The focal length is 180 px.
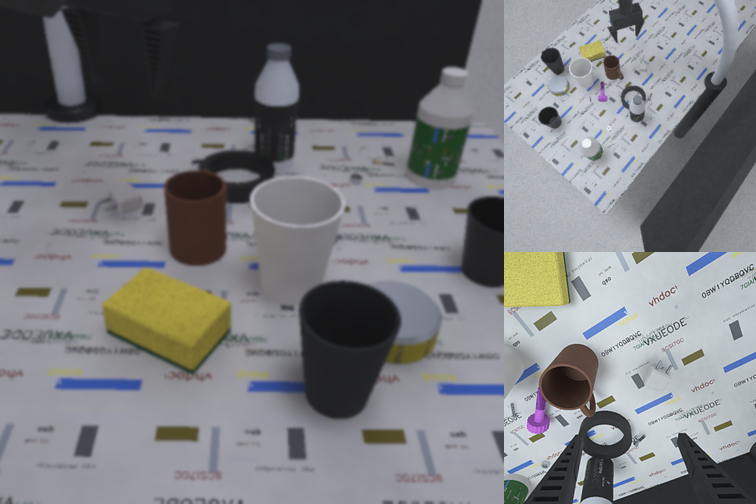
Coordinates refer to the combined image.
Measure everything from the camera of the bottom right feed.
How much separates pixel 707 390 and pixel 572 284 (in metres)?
0.278

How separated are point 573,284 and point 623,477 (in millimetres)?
410

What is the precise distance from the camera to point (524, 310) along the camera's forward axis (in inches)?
9.88

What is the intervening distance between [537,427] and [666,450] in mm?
264

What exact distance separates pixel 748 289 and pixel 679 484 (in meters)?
0.585

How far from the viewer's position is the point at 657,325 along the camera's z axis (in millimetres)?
276

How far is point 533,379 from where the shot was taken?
29.9 centimetres

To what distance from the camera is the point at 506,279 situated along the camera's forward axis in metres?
0.200

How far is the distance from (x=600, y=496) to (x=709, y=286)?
360mm

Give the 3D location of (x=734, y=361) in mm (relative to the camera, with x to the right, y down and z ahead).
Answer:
(170, -27, 312)

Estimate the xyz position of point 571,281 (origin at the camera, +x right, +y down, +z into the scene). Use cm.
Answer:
(-8.0, -13.0, 24.0)

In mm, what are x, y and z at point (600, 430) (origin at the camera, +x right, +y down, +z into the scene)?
(-60, 106, 359)

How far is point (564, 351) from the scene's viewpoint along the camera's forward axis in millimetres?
249

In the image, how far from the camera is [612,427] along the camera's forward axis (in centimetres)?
35.8

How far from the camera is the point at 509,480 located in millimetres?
385

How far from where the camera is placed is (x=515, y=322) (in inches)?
10.12

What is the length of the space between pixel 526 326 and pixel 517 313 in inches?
0.82

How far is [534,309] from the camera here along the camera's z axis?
0.251 metres
